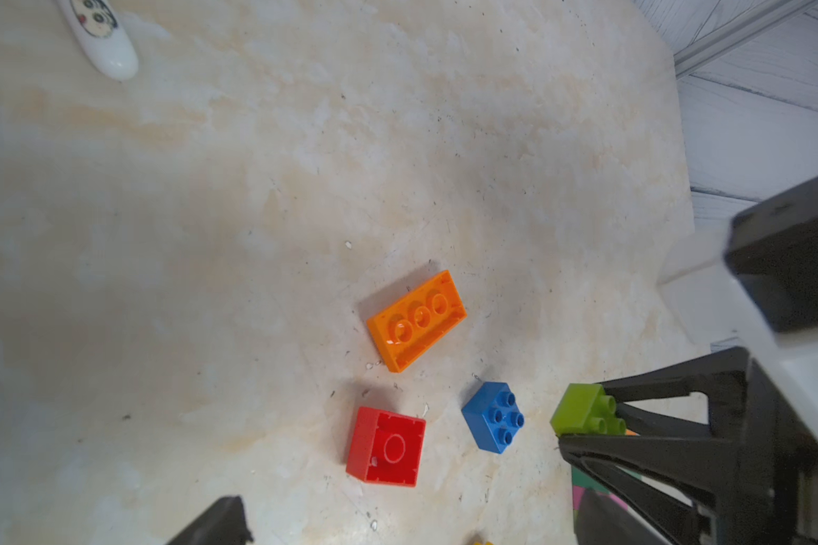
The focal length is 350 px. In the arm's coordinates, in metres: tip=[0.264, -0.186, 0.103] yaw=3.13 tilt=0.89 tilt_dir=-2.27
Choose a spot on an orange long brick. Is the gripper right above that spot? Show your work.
Orange long brick: at (414, 323)
Going straight down, the gripper lands at: (285, 451)
Offset right in the image ≈ 0.065 m
Offset up in the image ≈ 0.059 m
Image right, in the arm's axes = (cos(yaw), sin(yaw)) = (cos(3.13), sin(3.13)) = (-1.000, 0.012)
Image up, in the arm's axes = (-sin(yaw), cos(yaw)) = (-0.012, -1.000)
Move = offset right × image right + offset up × image up = 0.065 × (-1.000, 0.012) + 0.059 × (-0.012, -1.000) = (-0.066, -0.058) m
Goal = tip + move = (0.264, -0.186) + (-0.066, -0.058) = (0.198, -0.244) m
Distance to move = √((-0.066)² + (-0.058)²) = 0.088 m
Lined up (within 0.02 m)? 0.088 ≥ 0.02, so no
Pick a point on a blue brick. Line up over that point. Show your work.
Blue brick: at (495, 420)
Going straight down, the gripper lands at: (285, 451)
Offset right in the image ≈ 0.121 m
Offset up in the image ≈ 0.006 m
Image right, in the arm's axes = (cos(yaw), sin(yaw)) = (cos(3.13), sin(3.13)) = (-1.000, 0.012)
Image up, in the arm's axes = (-sin(yaw), cos(yaw)) = (-0.012, -1.000)
Move = offset right × image right + offset up × image up = 0.121 × (-1.000, 0.012) + 0.006 × (-0.012, -1.000) = (-0.121, -0.005) m
Goal = tip + move = (0.264, -0.186) + (-0.121, -0.005) = (0.143, -0.191) m
Distance to move = √((-0.121)² + (-0.005)²) = 0.121 m
Lined up before the move (within 0.02 m)? 0.121 ≥ 0.02, so no
